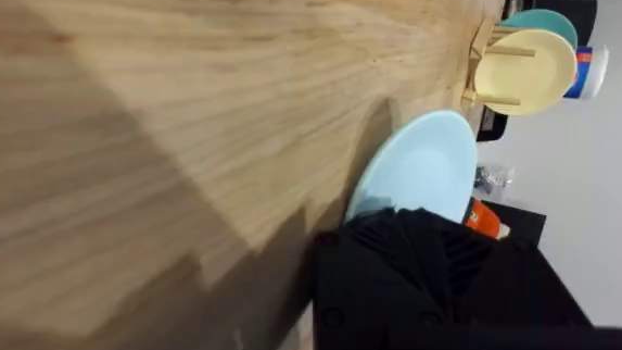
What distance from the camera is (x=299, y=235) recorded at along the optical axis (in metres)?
0.141

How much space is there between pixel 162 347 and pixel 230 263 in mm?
26

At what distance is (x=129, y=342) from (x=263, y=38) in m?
0.073

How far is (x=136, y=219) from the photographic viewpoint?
71mm

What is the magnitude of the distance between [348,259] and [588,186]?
226.9cm

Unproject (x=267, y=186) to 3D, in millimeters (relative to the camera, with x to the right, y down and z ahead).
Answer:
(-13, 3, 114)

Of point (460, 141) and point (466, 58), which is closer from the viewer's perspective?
point (460, 141)

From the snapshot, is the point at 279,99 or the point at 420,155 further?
the point at 420,155

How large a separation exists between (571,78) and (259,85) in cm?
53.8

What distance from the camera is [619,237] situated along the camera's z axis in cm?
191.6

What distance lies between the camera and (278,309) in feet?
0.461

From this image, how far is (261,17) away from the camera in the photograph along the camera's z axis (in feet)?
0.307

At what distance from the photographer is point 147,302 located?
7.9 cm

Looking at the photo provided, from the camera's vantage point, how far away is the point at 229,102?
8.9 centimetres

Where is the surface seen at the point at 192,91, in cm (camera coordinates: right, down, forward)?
(-2.3, -1.6, 7.8)

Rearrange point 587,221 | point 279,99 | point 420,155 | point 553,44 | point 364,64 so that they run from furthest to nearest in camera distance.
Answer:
point 587,221, point 553,44, point 420,155, point 364,64, point 279,99

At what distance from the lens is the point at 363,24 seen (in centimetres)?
15.6

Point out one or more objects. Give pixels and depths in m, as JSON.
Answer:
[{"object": "dish rack", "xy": [480, 51], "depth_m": 0.503}, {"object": "sky-blue plate", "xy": [418, 171], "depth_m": 0.209}]
